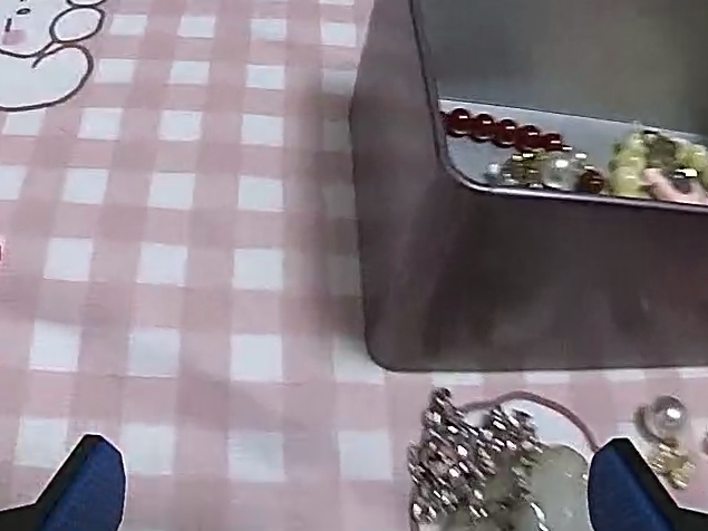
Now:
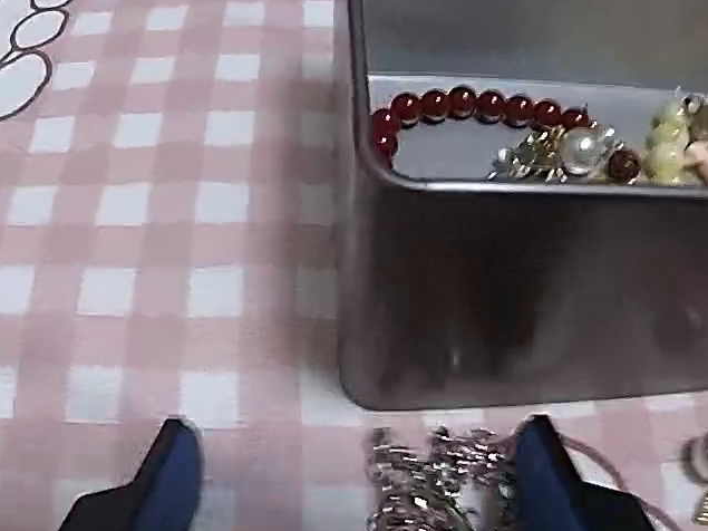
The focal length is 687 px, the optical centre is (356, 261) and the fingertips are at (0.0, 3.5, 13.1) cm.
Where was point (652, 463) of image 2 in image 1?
[613, 422]
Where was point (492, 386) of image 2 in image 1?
[489, 355]
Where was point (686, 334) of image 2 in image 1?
[640, 320]
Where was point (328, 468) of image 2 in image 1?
[359, 417]
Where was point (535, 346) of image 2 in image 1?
[525, 324]
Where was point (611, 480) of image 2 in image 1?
[581, 433]
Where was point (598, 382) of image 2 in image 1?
[570, 355]
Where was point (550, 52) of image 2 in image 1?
[537, 86]
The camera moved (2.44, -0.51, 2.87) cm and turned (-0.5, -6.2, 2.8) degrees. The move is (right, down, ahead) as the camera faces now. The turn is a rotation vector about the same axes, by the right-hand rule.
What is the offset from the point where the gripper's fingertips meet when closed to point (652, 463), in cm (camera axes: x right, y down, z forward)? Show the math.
In image 1: (613, 422)
Lens distortion: too large to triangulate
Depth by eye ~ 12.9 cm
Right of the camera ~ 6.2 cm
Down from the camera ~ 4.2 cm
From the fingertips = (right, down, depth) - fingertips = (6.2, 4.2, 12.9) - (0.0, 3.5, 13.1) = (6.2, 0.7, -0.2) cm
Between the fingers? no
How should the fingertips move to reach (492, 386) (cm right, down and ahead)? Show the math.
In image 1: (489, 355)
Lens distortion: small
With the camera's turn undone = (489, 355) rotated by (0.5, 6.2, -2.8) degrees = (572, 343)
Shift in x = 572 - 492 = 80 px
Pixels from centre = 572 - 356 = 216 px
Depth = (focal length * move right - pixels from centre * move ahead) / shift = (687 * 2.44 - 216 * 2.87) / 80 = (1676.28 - 619.92) / 80 = 1056.36 / 80 = 13.2 cm
Right of the camera = (x - centre x) * depth / focal length = (492 - 356) * 13.2 / 687 = 2.6 cm
Down from the camera = (y - centre y) * depth / focal length = (386 - 261) * 13.2 / 687 = 2.4 cm
From the fingertips = (right, down, depth) - fingertips = (2.6, 2.4, 13.2) - (0.0, 3.5, 13.1) = (2.6, -1.1, 0.1) cm
Between the fingers? maybe
